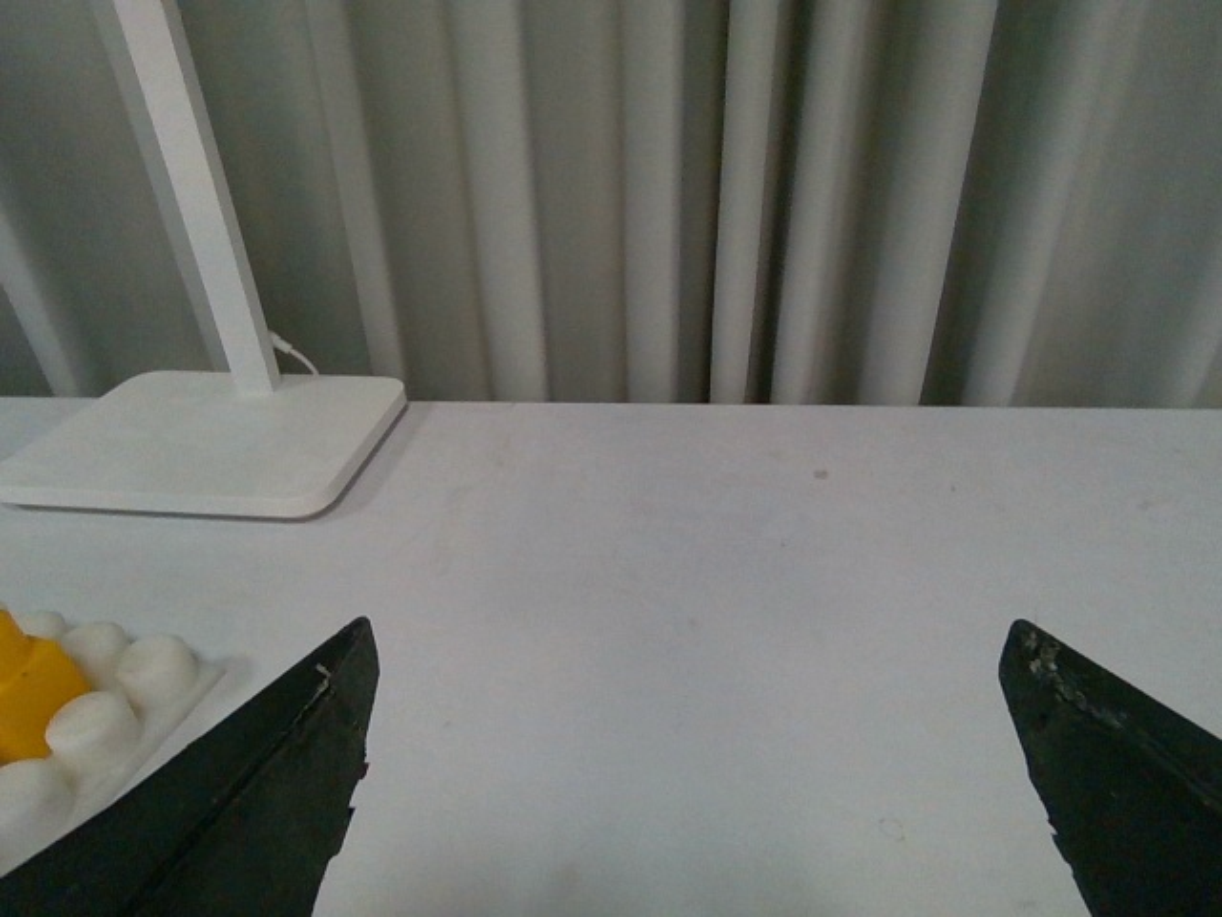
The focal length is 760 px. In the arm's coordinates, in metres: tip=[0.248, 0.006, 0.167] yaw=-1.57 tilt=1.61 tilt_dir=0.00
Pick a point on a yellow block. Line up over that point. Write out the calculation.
Yellow block: pixel (41, 679)
Going straight down, the gripper lands: below the image
Offset right in the image: about -0.213 m
Offset up in the image: about 0.121 m
Image right, in the arm's axes = (cos(yaw), sin(yaw)) = (cos(-1.57), sin(-1.57)) = (0.001, -1.000)
Image up, in the arm's axes = (-sin(yaw), cos(yaw)) = (1.000, 0.001)
Move = offset right * image right + offset up * image up = -0.213 * (0.001, -1.000) + 0.121 * (1.000, 0.001) = (0.121, 0.213) m
Target = tip + move = (0.248, 0.006) + (0.121, 0.213) = (0.369, 0.219) m
Distance to move = sqrt(0.121^2 + 0.213^2) = 0.245 m
Lined up before moving (within 0.02 m)? 0.245 >= 0.02, so no
